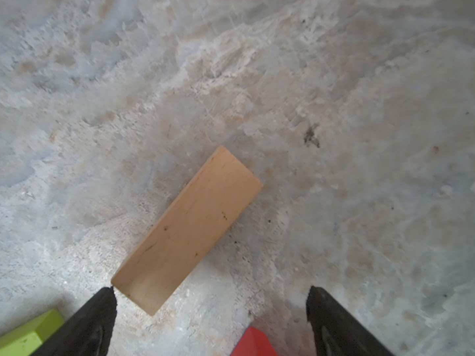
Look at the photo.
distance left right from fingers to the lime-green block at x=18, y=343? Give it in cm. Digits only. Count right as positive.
-8.5
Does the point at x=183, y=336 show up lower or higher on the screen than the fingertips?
lower
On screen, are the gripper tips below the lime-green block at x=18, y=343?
no
